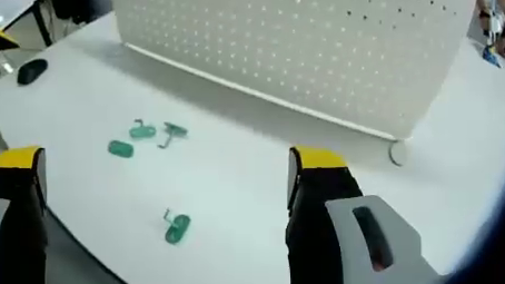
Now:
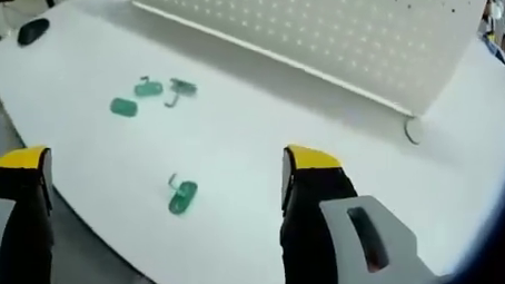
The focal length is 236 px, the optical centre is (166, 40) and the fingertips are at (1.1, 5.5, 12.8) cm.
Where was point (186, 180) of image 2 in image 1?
[180, 214]
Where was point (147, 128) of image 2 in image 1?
[142, 169]
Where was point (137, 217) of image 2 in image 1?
[135, 247]
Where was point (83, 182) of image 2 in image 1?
[85, 215]
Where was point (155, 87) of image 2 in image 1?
[148, 130]
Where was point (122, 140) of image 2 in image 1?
[119, 180]
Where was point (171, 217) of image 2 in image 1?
[167, 246]
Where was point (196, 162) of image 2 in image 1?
[188, 197]
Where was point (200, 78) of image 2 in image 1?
[191, 121]
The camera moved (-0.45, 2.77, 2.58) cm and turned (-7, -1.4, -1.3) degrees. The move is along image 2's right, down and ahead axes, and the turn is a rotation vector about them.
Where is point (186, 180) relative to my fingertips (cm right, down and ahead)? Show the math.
Same point in image 1: (180, 214)
Lens distortion: too large to triangulate
Depth ≈ 24.3 cm
Right of the camera ≈ 2.4 cm
Down from the camera ≈ 16.5 cm
Offset = (right, down, depth) − fingertips = (2.4, 16.5, 24.3) − (1.1, 5.5, 12.8) = (1.3, 11.0, 11.5) cm
Would the fingertips close on that exact spot? no
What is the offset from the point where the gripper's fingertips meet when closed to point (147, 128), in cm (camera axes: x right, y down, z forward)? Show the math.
Same point in image 1: (142, 169)
Lens distortion: too large to triangulate
Depth ≈ 30.8 cm
Right of the camera ≈ -2.6 cm
Down from the camera ≈ 12.1 cm
Offset = (right, down, depth) − fingertips = (-2.6, 12.1, 30.8) − (1.1, 5.5, 12.8) = (-3.7, 6.6, 18.0) cm
Would the fingertips close on that exact spot? no
